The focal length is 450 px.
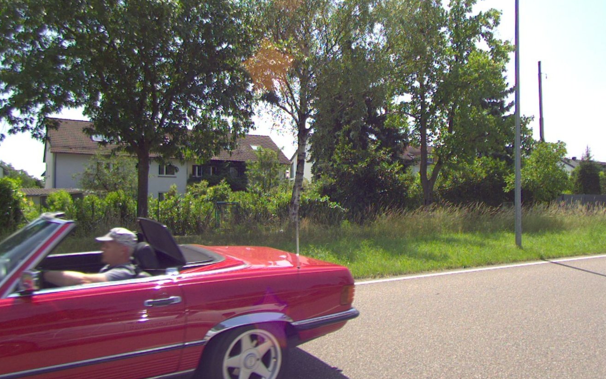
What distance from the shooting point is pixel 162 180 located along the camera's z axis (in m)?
45.2

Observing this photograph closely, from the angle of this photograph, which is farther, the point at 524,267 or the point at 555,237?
the point at 555,237

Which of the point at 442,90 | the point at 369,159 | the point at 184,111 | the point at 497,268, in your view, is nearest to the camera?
the point at 497,268

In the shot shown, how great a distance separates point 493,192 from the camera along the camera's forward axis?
92.2ft

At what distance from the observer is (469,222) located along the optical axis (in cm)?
1631

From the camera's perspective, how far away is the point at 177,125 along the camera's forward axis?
15.9 m

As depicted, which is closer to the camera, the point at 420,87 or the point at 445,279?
the point at 445,279

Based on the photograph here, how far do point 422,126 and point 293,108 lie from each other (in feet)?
26.2

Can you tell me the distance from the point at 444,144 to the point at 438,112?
276cm

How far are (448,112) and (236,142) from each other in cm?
1198

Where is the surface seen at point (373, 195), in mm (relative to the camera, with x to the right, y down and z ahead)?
(3609, 278, 23345)

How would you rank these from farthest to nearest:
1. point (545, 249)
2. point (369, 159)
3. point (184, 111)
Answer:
point (369, 159) > point (184, 111) > point (545, 249)

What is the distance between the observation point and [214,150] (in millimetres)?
17025

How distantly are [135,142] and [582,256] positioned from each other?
13243 mm

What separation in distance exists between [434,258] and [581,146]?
40.7m

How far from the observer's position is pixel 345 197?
2504 centimetres

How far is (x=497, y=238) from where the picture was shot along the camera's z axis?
12674mm

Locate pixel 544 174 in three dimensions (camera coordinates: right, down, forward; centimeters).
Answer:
(1295, -76, 2481)

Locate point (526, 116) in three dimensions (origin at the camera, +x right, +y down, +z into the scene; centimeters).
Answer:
(937, -296, 1937)

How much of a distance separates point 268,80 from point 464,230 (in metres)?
7.92

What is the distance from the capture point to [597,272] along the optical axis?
8.83m

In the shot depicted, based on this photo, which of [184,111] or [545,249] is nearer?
[545,249]

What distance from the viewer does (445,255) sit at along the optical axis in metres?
9.79
